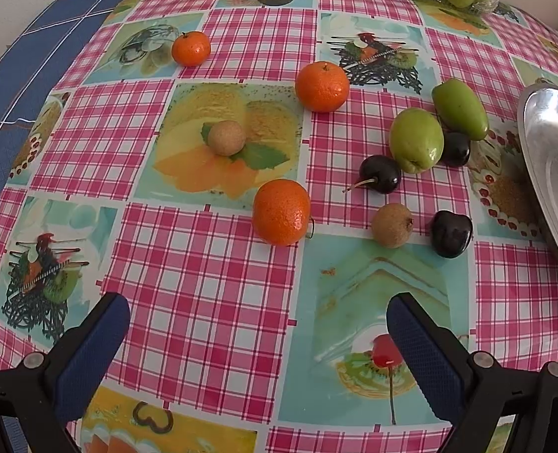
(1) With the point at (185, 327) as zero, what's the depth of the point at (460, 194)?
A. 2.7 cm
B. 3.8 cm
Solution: A
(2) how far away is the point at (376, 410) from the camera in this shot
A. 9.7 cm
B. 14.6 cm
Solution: B
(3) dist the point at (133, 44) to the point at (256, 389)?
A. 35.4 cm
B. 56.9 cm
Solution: A
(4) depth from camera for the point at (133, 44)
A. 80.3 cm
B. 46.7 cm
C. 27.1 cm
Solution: C
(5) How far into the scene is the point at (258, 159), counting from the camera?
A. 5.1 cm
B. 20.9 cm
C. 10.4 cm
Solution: B
